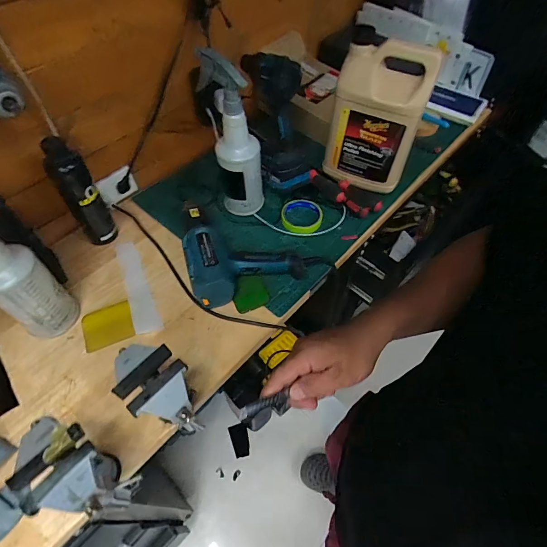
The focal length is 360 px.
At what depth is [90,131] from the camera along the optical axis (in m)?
0.71

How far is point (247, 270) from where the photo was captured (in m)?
0.65

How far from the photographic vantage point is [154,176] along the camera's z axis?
88.3cm

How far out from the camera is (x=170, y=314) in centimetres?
63.7

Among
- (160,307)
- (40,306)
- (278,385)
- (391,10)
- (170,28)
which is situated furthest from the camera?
(391,10)

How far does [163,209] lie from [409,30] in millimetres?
825

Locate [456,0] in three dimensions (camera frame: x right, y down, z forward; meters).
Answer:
(0.453, -0.676, 0.882)

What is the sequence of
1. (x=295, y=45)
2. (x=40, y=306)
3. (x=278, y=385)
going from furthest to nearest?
1. (x=295, y=45)
2. (x=40, y=306)
3. (x=278, y=385)

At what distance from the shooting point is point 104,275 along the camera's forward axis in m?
0.68

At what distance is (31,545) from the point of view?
44.5 centimetres

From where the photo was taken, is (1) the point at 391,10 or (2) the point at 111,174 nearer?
(2) the point at 111,174

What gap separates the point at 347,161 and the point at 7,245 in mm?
629

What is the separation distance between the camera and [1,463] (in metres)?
0.48

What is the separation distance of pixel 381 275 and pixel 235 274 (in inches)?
15.35

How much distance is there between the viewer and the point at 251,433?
1241mm

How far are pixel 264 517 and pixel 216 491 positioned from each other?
17.3 cm

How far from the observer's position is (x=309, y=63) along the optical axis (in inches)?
35.95

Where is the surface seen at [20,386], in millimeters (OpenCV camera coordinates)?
(-397, 176, 558)

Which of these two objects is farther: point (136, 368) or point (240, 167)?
point (240, 167)

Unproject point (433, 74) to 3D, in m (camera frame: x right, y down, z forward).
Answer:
(0.274, -0.340, 0.610)

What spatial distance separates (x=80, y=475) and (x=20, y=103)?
18.74 inches

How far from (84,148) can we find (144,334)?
0.42 metres

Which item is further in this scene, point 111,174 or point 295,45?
point 295,45
